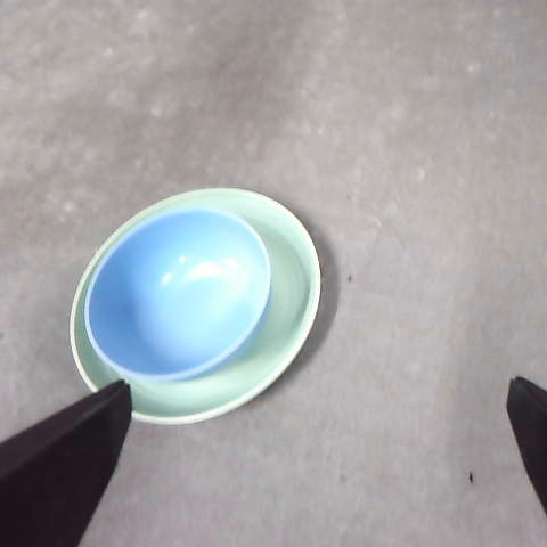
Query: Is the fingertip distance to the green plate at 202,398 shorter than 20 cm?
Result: no
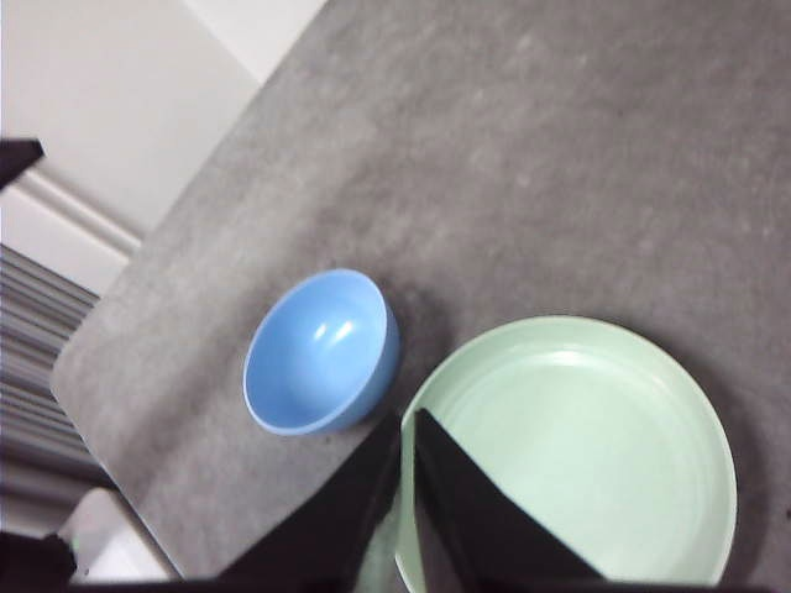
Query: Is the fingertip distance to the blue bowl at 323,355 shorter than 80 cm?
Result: yes
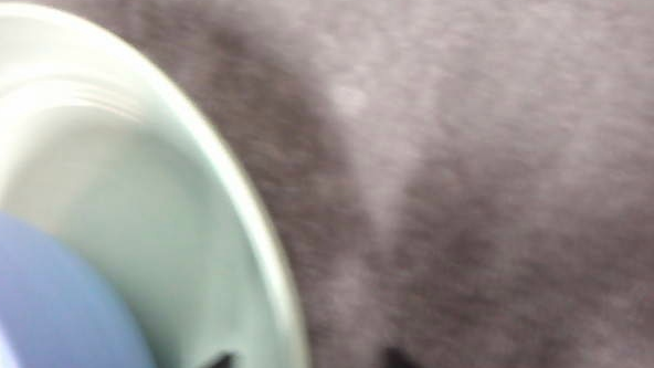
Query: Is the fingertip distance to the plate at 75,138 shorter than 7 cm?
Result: no
